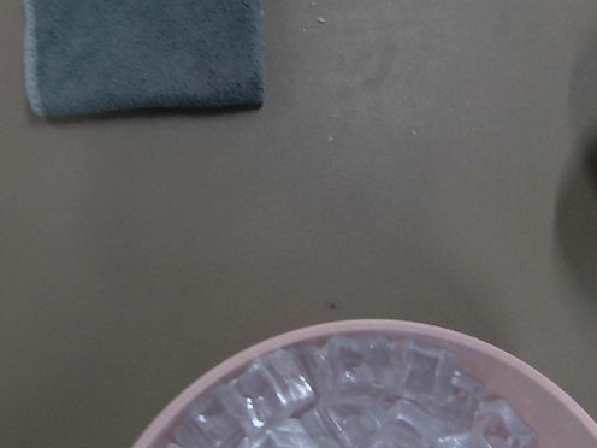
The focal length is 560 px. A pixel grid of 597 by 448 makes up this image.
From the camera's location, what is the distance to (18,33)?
29.5cm

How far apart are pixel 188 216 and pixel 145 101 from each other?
64 mm

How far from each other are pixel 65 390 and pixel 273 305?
113 mm

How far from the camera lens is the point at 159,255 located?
0.942 feet

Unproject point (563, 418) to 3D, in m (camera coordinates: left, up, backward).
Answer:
(-0.098, -0.072, -0.211)

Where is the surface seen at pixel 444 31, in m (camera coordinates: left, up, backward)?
(-0.082, 0.108, -0.318)

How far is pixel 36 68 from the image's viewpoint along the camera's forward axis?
28.7 cm

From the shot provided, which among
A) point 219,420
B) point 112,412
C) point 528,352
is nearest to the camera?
point 219,420

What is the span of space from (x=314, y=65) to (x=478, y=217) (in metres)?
0.121

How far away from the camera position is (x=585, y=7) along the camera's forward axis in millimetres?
328

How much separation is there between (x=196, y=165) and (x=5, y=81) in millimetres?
112

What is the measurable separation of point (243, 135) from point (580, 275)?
196 millimetres

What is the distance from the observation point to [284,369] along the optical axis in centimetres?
20.8

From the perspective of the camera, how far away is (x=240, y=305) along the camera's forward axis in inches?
11.32

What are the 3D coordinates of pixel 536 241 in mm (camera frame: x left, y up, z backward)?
(-128, -9, -306)

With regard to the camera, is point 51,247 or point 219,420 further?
point 51,247

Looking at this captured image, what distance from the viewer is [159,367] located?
0.917ft

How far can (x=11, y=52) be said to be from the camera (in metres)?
0.294

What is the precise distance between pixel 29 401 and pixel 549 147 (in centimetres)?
30.5

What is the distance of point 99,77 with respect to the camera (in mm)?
289

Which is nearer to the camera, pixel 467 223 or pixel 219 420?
pixel 219 420

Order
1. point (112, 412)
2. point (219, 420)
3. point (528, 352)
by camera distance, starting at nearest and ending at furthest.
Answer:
point (219, 420), point (112, 412), point (528, 352)

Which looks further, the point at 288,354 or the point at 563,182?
the point at 563,182
